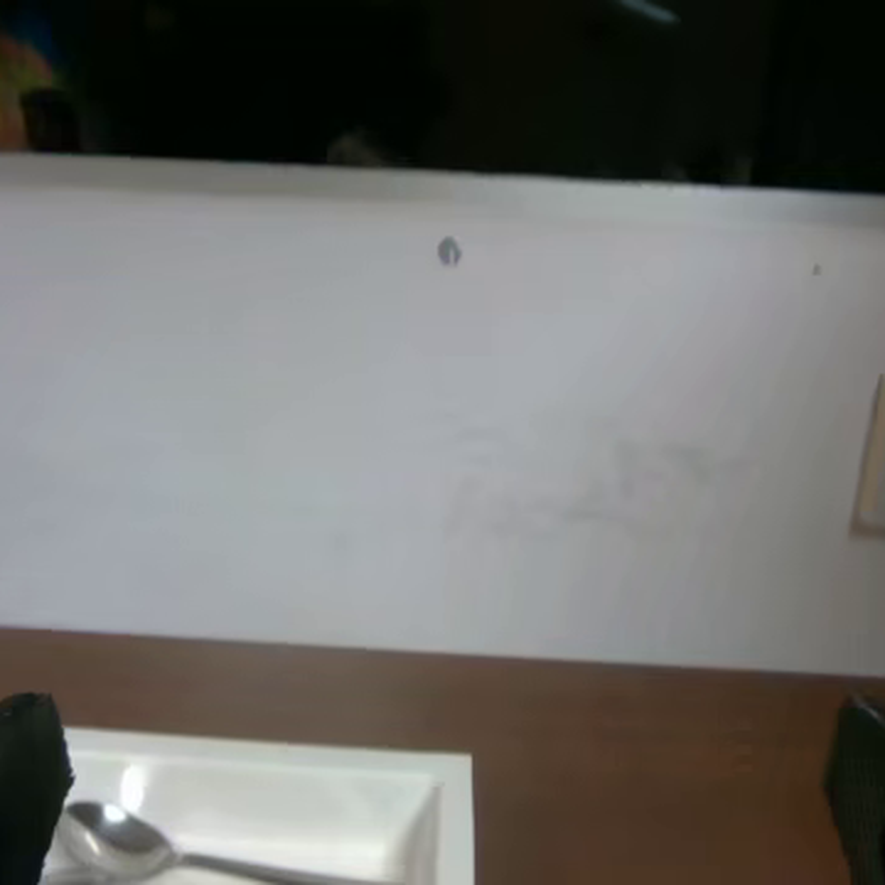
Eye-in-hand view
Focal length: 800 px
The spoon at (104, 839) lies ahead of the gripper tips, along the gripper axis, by 22.9 cm.
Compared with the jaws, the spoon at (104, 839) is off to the left.
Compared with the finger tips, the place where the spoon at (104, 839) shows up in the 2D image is lower.
